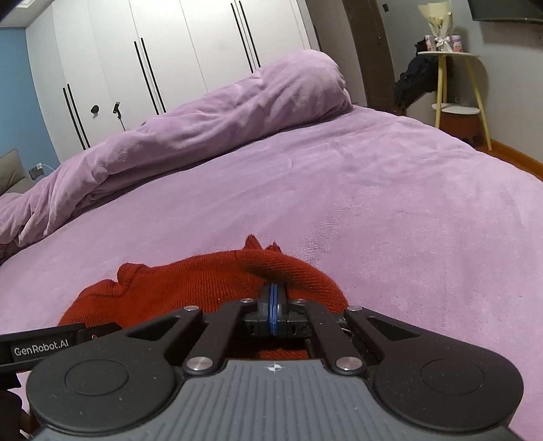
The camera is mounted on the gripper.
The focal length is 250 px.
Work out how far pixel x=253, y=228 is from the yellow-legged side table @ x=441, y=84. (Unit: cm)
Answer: ~170.6cm
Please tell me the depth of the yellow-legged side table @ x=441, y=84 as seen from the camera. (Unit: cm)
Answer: ~117.1cm
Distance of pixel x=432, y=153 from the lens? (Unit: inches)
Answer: ~10.7in
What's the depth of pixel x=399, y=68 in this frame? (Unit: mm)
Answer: ~2005mm
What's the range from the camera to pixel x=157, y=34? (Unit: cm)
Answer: ~131.9cm
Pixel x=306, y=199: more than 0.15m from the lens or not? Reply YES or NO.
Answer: YES
